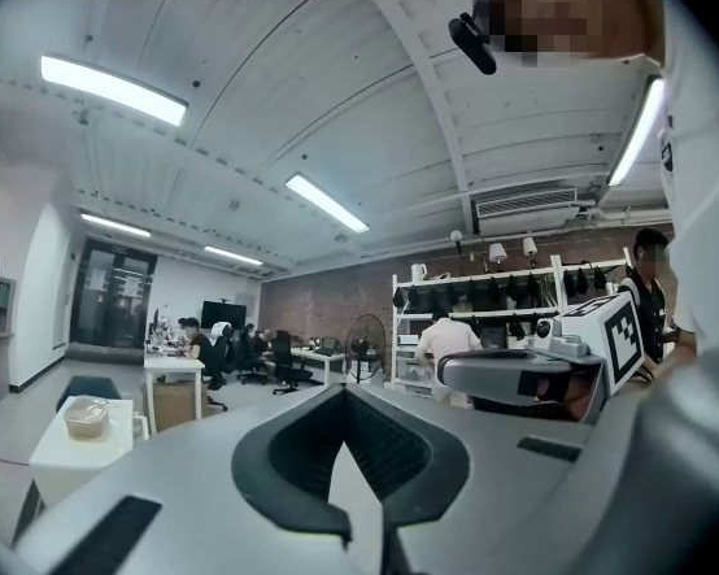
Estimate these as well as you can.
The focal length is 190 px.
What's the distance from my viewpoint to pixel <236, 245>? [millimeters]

About 3662 mm from the camera.

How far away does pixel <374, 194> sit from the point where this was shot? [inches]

That's 93.5 in.

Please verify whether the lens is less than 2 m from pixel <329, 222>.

No.

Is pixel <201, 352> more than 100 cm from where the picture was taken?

Yes.

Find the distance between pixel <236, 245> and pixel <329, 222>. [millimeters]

Close to 2185 mm.

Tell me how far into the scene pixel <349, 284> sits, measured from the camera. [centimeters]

Estimated at 400.6 cm.

